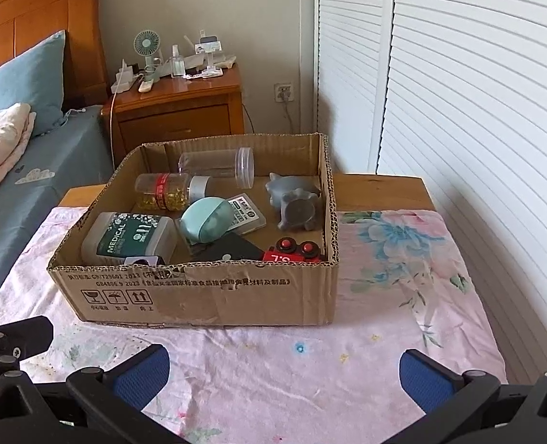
Along the camera's viewing axis, the table at x=375, y=190 is 0.466m out.
Measured from the camera, the spot at x=57, y=203 is 0.777m away.
The distance between the camera and the cardboard box at x=202, y=298 comes out to 0.279m.
The picture puts the cloth at x=298, y=370 at a depth of 0.268m.
The picture puts the spot at x=495, y=287 at a depth of 0.443m.
The spot at x=220, y=216 has a depth from the camera of 0.356m.
Measured from the camera, the spot at x=426, y=103 is 0.580m away.
Measured from the camera, the spot at x=532, y=43 is 0.298m away.
